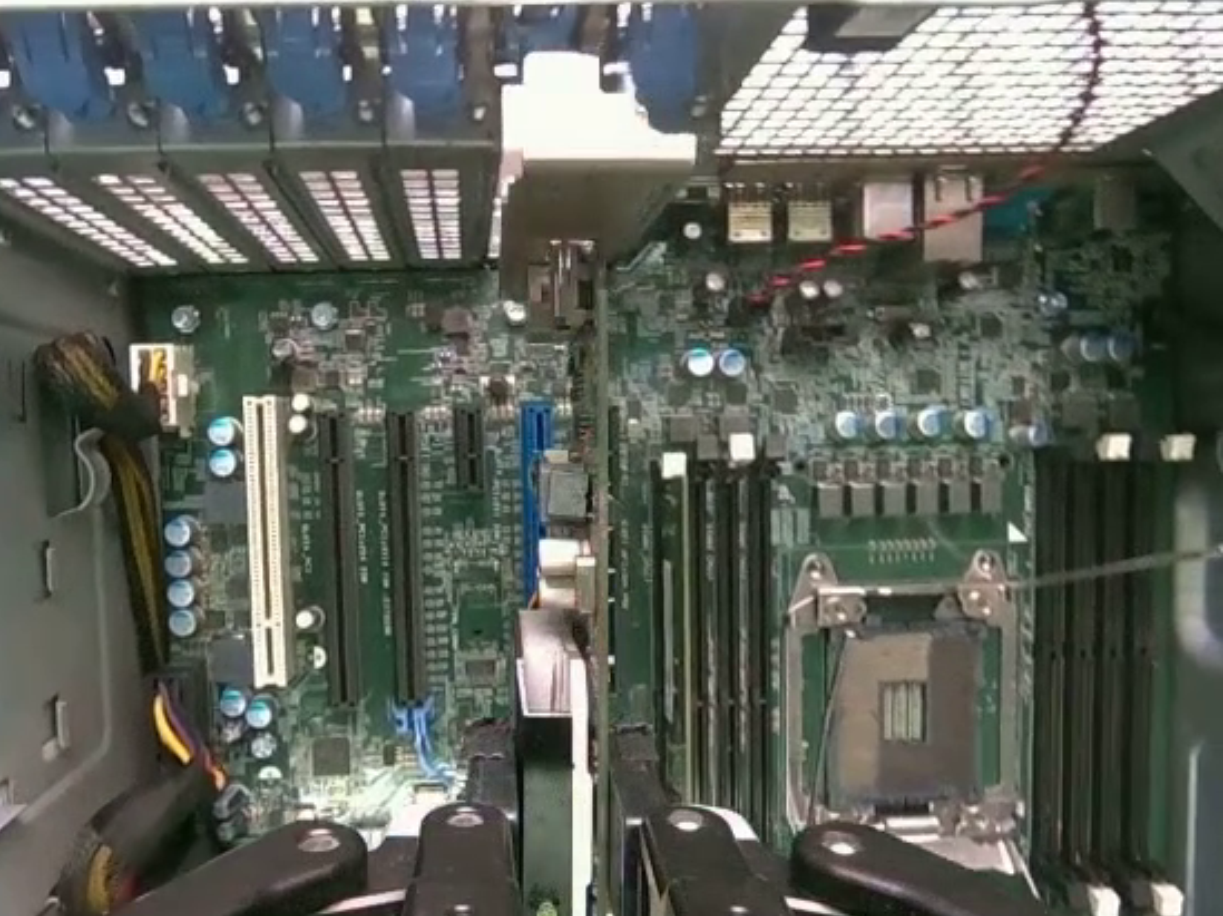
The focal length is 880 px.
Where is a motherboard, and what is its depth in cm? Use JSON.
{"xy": [858, 442], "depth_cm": 27.5}
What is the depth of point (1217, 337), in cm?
26.4
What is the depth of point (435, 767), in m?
0.273
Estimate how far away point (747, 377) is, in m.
0.273
